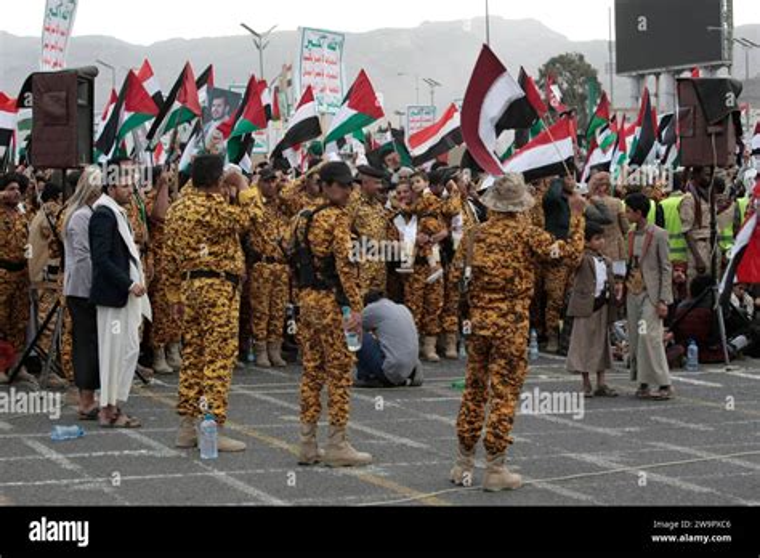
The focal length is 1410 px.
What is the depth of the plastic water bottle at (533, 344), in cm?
1645.3
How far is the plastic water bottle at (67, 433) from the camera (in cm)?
1089.8
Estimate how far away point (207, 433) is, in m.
10.039
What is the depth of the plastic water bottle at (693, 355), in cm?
1535.2
